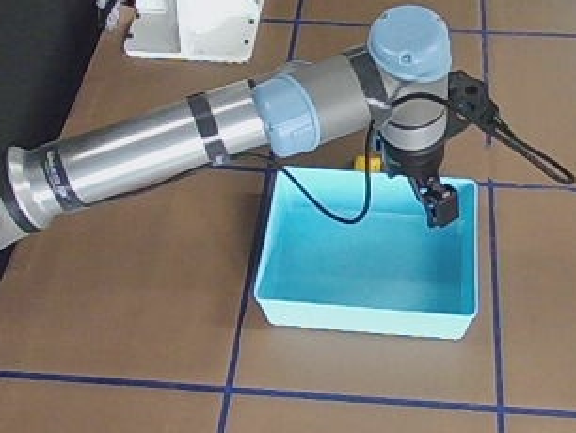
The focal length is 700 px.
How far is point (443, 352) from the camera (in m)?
1.057
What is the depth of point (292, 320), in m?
1.069
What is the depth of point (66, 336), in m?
1.074
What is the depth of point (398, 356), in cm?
105.4
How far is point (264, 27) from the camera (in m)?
1.462
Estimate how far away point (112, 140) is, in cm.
73.8
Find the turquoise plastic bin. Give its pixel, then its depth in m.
(388, 272), 1.129 m
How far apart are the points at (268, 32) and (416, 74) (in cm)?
88.8
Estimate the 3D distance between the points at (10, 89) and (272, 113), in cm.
87.9
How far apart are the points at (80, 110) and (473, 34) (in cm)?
80.5
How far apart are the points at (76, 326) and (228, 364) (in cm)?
25.2
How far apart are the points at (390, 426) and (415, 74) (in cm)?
56.7
